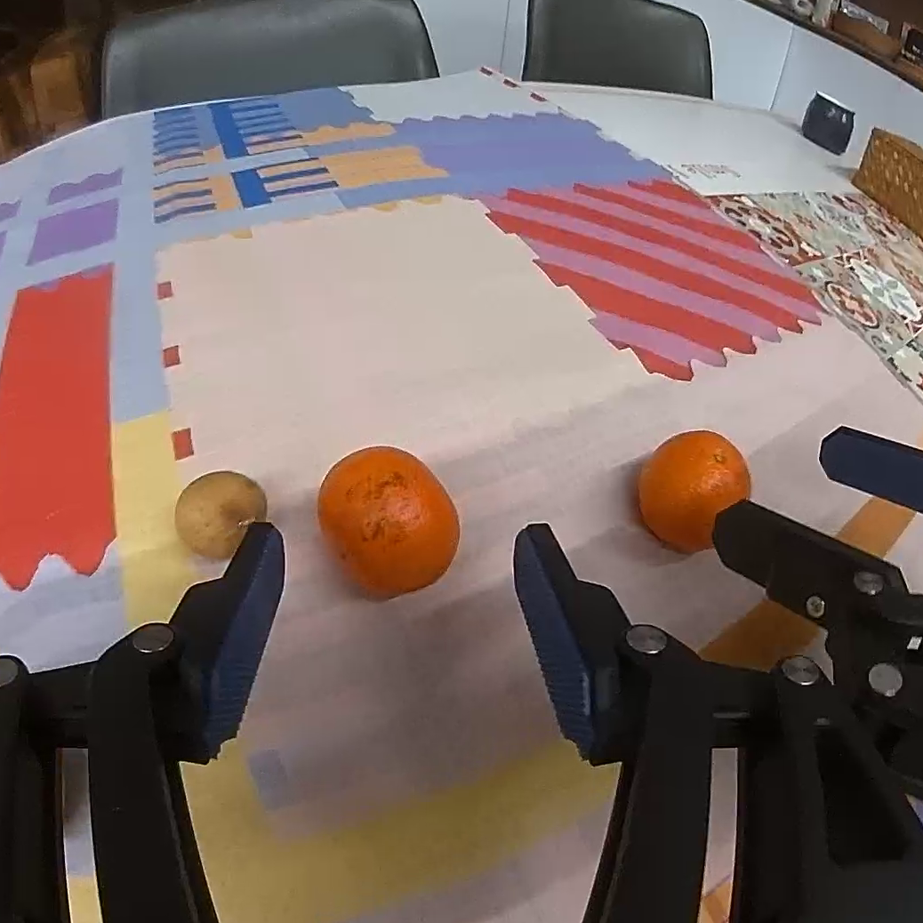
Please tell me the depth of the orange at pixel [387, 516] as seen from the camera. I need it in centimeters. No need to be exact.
13 cm
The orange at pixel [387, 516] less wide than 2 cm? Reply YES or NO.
NO
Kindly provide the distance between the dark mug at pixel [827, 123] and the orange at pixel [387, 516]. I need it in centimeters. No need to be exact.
94 cm
